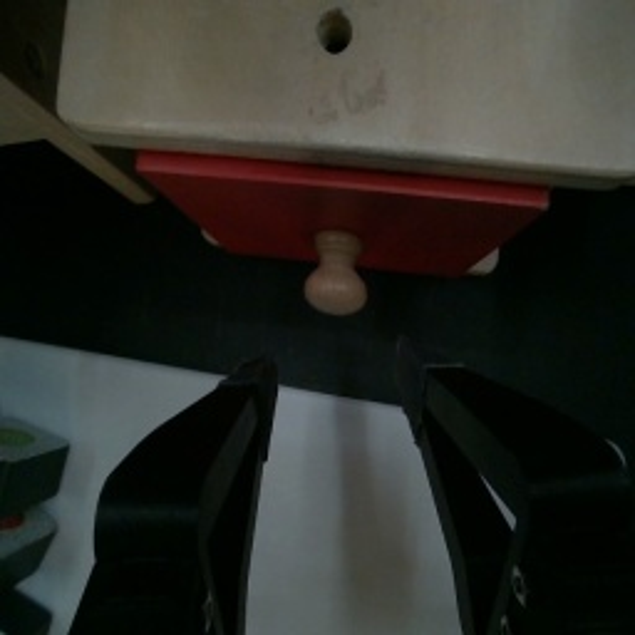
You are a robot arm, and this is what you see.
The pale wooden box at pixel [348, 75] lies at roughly 4.3 in from the camera.
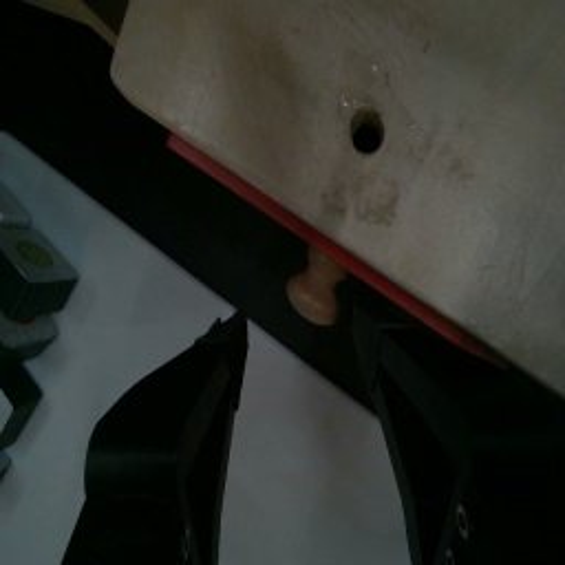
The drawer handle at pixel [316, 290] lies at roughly 6.2 in from the camera.
